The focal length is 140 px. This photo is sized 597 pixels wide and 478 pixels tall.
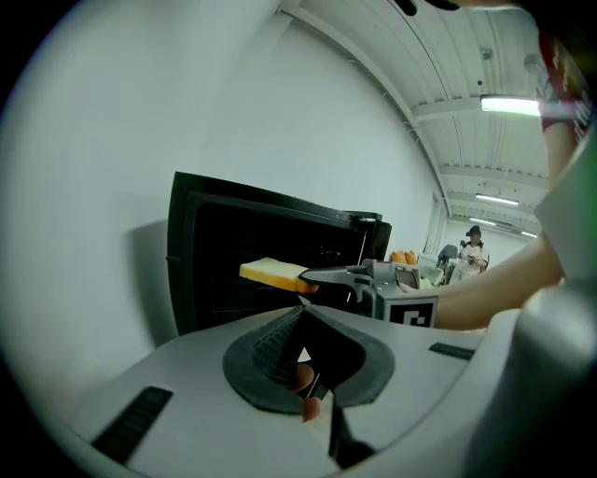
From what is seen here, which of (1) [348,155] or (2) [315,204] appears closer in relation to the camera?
(2) [315,204]

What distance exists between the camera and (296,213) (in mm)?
227

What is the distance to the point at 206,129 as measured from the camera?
50.6 centimetres

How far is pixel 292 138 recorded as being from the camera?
75.3 centimetres

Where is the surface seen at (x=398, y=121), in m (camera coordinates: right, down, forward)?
(1.299, -1.547, 1.329)

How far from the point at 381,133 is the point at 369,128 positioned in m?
0.214

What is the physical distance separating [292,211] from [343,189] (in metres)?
0.953

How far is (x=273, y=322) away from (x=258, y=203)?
16.1 cm

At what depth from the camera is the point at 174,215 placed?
140mm

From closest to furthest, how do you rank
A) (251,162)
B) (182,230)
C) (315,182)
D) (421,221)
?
(182,230)
(251,162)
(315,182)
(421,221)

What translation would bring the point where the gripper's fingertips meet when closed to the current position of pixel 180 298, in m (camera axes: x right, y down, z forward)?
(-0.180, 0.033, 0.045)

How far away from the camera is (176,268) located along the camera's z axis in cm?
14.9

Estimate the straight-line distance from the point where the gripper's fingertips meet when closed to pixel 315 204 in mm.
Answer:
175

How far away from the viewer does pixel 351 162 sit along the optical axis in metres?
1.033

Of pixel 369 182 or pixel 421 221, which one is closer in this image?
pixel 369 182

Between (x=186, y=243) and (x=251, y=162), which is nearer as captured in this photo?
(x=186, y=243)

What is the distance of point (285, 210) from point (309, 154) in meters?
0.796

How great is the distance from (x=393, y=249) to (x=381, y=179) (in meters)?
0.988

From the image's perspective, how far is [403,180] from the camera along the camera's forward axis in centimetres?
155.4

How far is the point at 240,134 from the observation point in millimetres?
602

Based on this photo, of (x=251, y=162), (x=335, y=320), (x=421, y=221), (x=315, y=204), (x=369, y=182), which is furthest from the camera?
(x=421, y=221)

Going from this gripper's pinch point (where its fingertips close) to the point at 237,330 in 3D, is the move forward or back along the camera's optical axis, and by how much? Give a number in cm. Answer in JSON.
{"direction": "back", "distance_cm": 4.3}

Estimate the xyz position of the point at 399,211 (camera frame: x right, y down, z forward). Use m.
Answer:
(1.297, -0.346, 1.623)

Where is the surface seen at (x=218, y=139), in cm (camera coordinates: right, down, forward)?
(-40.9, -48.7, 55.6)

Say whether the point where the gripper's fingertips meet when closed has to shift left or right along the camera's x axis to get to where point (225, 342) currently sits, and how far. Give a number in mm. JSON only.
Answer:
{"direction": "left", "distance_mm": 46}

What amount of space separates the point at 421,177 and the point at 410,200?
26.63 inches

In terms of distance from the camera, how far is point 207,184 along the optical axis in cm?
15.5
